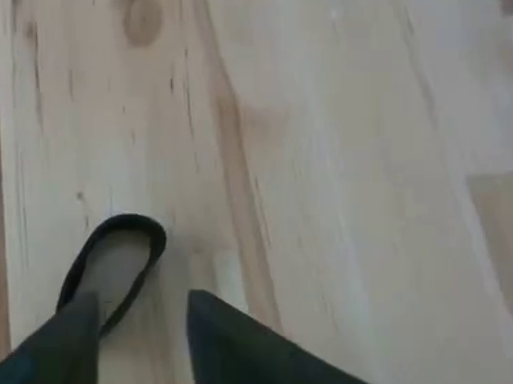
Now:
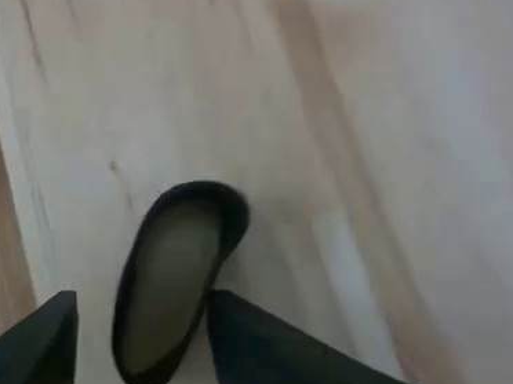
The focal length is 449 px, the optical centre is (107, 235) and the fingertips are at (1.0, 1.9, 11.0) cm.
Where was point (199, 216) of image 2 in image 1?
[132, 238]
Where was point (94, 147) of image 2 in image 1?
[69, 178]
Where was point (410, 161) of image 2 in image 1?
[290, 224]
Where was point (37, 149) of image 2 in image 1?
[27, 174]
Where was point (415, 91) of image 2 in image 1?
[303, 177]
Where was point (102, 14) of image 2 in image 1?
[92, 86]
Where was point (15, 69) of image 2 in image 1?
[21, 114]
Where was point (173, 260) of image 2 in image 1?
[108, 266]
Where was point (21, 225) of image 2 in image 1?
[6, 227]
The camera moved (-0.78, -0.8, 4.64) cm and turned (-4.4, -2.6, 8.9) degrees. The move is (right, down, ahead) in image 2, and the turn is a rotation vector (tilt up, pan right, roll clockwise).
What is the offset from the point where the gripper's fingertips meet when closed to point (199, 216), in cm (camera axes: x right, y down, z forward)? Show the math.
Match in image 1: (132, 238)
Lens distortion: small
Corrected for the turn = (132, 238) rotated by (4.4, 2.6, -8.9) degrees = (150, 198)
Shift in x = 150 - 199 = -49 px
Pixels from centre = 150 - 107 = 43 px
Depth = (focal length · move right - pixels from centre · move ahead) / shift = (449 · (-0.78) - 43 · 4.64) / (-49) = (-350.22 - 199.52) / (-49) = -549.74 / (-49) = 11.2 cm
Right of the camera = (x - centre x) · depth / focal length = (199 - 107) · 11.2 / 449 = 2.3 cm
Down from the camera = (y - centre y) · depth / focal length = (216 - 235) · 11.2 / 449 = -0.5 cm
Offset = (right, down, depth) - fingertips = (2.3, -0.5, 11.2) - (1.0, 1.9, 11.0) = (1.3, -2.4, 0.2) cm
Would the fingertips close on that exact spot? no
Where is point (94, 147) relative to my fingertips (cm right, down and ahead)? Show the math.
Match in image 1: (69, 178)
Lens distortion: small
Corrected for the turn = (69, 178) rotated by (4.4, 2.6, -8.9) degrees = (78, 148)
Shift in x = 78 - 94 = -16 px
Pixels from centre = 78 - 107 = -29 px
Depth = (focal length · move right - pixels from centre · move ahead) / shift = (449 · (-0.78) - (-29) · 4.64) / (-16) = (-350.22 - (-134.56)) / (-16) = -215.66 / (-16) = 13.5 cm
Right of the camera = (x - centre x) · depth / focal length = (94 - 107) · 13.5 / 449 = -0.4 cm
Down from the camera = (y - centre y) · depth / focal length = (147 - 235) · 13.5 / 449 = -2.6 cm
Offset = (right, down, depth) - fingertips = (-0.4, -2.6, 13.5) - (1.0, 1.9, 11.0) = (-1.4, -4.5, 2.5) cm
Would the fingertips close on that exact spot? no
